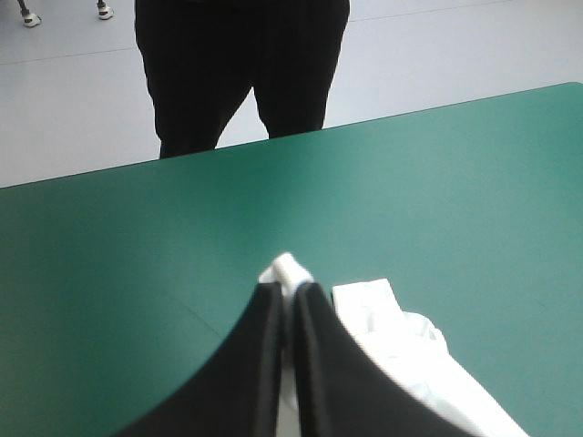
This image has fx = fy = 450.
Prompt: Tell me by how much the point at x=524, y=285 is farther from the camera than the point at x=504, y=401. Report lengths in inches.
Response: 3.6 inches

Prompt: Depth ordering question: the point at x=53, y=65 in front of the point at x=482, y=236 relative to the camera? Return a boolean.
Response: false

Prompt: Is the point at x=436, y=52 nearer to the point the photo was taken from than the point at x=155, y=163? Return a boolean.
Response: false

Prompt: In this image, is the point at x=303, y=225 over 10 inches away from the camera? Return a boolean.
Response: true

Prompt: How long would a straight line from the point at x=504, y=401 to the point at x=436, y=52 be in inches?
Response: 88.9 inches

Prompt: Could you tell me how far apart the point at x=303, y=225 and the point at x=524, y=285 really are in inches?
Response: 10.8 inches

